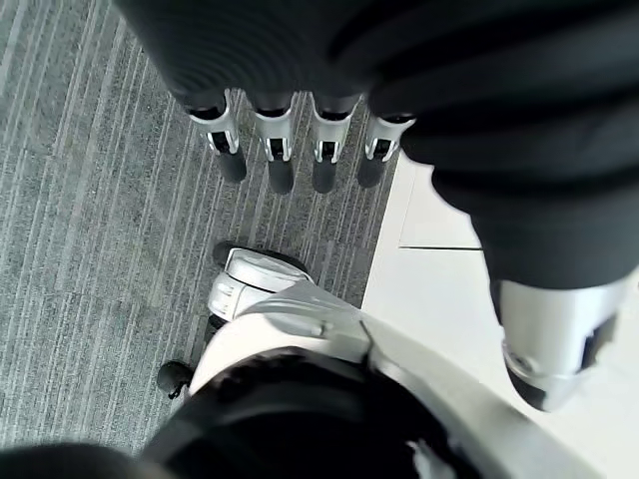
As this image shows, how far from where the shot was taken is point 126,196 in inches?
21.97

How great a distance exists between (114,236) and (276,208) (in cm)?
29.1

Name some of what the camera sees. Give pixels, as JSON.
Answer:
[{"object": "grey striped floor", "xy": [90, 249]}]

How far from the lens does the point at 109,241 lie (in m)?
0.56

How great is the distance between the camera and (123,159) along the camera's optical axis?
551 mm

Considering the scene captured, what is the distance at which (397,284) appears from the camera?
0.56 m

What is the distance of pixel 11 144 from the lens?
1.686 feet

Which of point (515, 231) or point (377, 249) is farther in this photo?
point (377, 249)

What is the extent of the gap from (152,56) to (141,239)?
0.58 meters

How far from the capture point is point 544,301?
7.4cm

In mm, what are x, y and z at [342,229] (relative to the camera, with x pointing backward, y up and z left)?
(-647, 59, -34)

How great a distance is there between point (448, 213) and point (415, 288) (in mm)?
131

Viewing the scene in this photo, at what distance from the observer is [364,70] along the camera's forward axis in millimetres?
61

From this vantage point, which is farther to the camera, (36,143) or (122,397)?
(122,397)

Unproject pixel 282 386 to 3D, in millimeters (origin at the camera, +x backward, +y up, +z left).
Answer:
(-99, -41, 14)

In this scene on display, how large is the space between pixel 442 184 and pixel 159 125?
0.62 metres

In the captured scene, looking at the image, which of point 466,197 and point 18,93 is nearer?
point 466,197

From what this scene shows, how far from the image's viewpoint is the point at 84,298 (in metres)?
0.56
